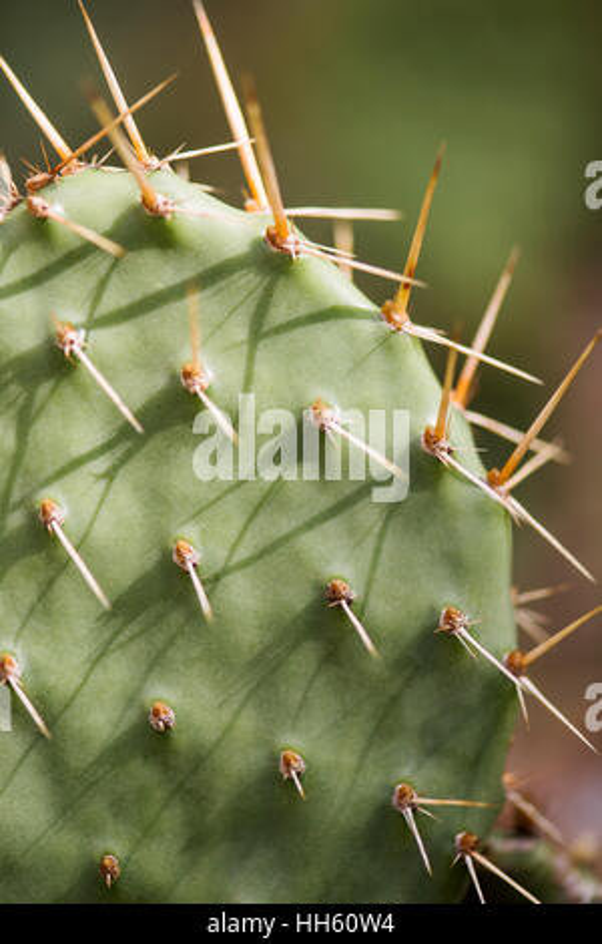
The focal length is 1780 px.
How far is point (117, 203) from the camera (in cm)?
30.8
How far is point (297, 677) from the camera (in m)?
0.311
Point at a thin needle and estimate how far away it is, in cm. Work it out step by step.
Position in the image: (418, 238)
Edge pixels: (398, 312), (442, 145)
Apparent size = sqrt((442 - 398)^2 + (312 - 145)^2) = 173 px
Physical size ≈ 3.0 cm
Distance from the camera = focal length * physical size / apparent size = 1780 * 3.0 / 173 = 30.9 cm
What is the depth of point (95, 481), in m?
0.306
